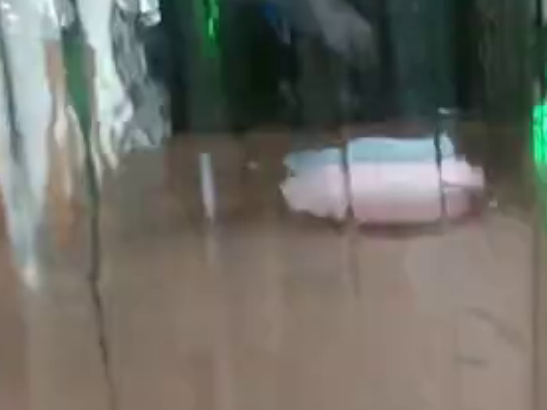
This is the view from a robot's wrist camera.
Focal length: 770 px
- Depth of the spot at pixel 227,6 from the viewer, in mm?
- Roughly 133 millimeters.
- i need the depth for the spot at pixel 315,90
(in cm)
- 14.1 centimeters, roughly.
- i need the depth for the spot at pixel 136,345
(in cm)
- It's about 13.3 centimeters away.
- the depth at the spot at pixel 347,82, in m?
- Its depth is about 0.143 meters.
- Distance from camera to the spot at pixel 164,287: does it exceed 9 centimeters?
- yep
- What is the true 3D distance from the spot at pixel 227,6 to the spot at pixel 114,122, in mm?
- That's roughly 27 millimeters.
